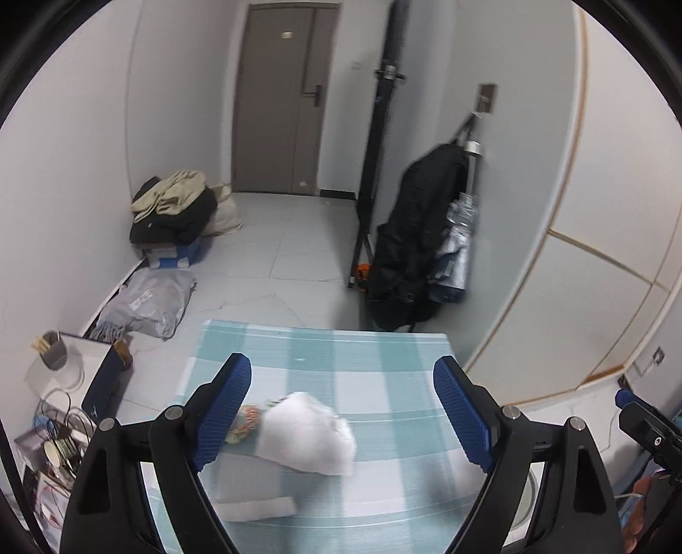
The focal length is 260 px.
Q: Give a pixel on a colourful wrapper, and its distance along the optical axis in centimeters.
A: (243, 420), 28.6 cm
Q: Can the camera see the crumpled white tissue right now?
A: Yes
